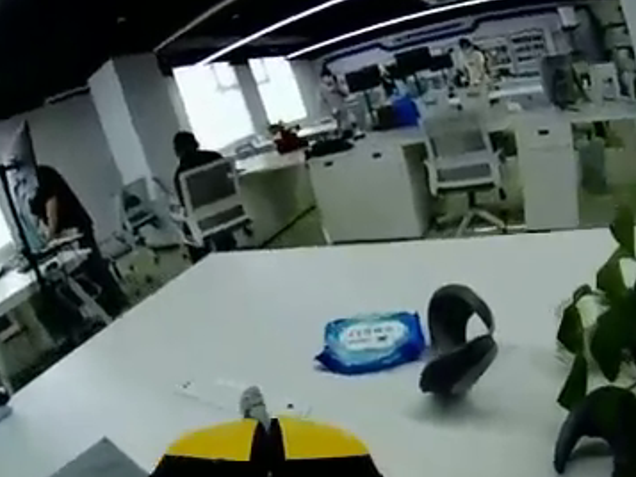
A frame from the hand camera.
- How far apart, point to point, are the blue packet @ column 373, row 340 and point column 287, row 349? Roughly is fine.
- 7 inches
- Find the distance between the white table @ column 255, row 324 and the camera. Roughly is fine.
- 31 inches
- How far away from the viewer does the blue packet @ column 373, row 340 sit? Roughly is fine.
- 23 inches
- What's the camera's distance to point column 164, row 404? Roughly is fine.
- 23 inches
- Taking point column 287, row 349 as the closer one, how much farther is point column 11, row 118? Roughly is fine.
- 114 inches
